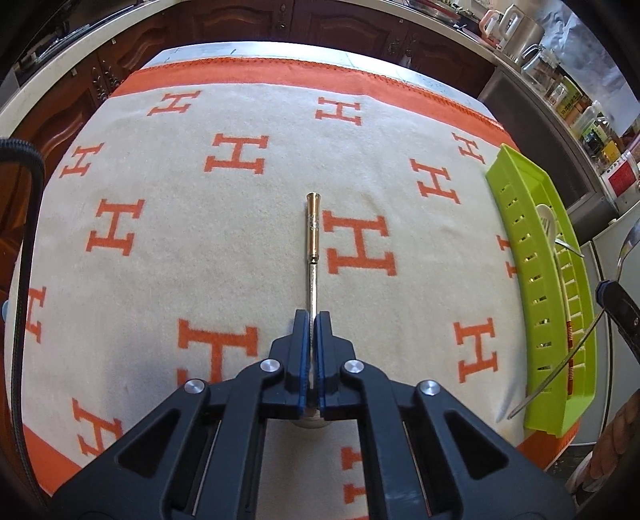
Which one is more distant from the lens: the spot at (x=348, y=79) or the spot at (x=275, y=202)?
The spot at (x=348, y=79)
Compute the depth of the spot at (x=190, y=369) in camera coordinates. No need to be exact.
11 centimetres
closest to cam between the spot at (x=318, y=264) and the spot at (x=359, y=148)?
The spot at (x=318, y=264)
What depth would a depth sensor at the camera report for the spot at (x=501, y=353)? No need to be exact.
14 centimetres
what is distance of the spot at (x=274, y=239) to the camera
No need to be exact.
15 centimetres
